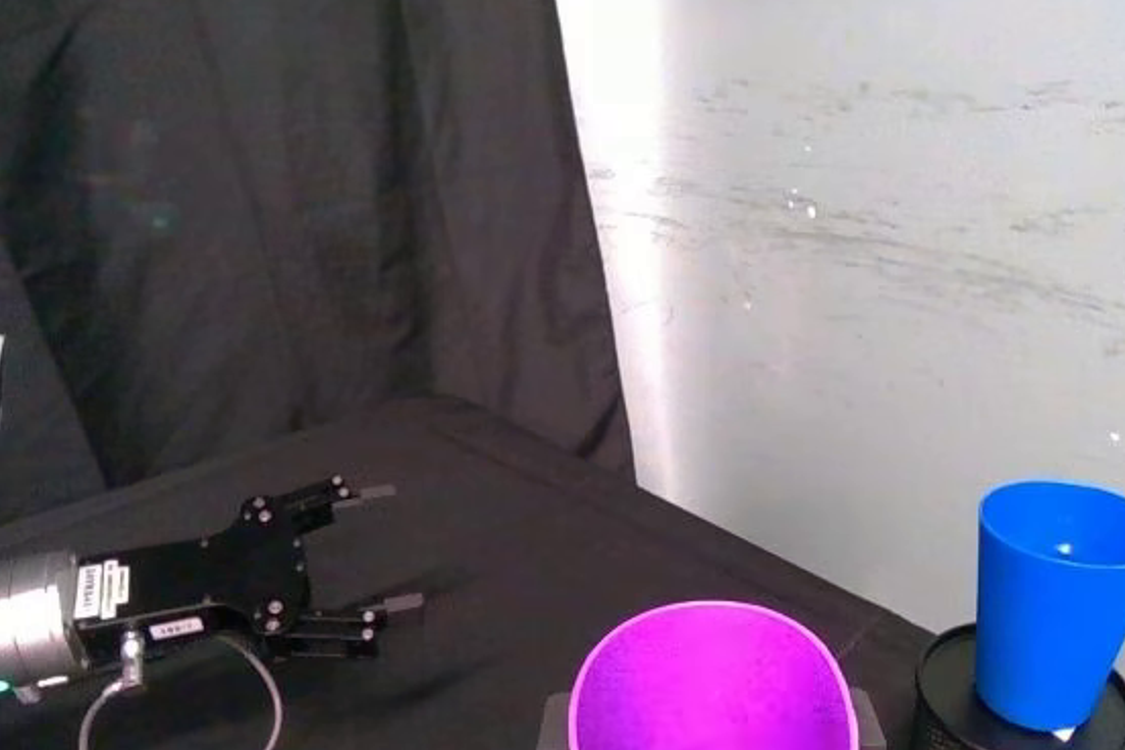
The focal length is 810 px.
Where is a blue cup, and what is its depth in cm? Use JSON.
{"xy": [1095, 549], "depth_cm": 30.9}
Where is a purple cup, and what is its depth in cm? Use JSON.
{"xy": [712, 712], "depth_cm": 17.1}
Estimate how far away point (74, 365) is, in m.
0.690
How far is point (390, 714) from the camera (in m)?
0.461
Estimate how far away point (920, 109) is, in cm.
67.2
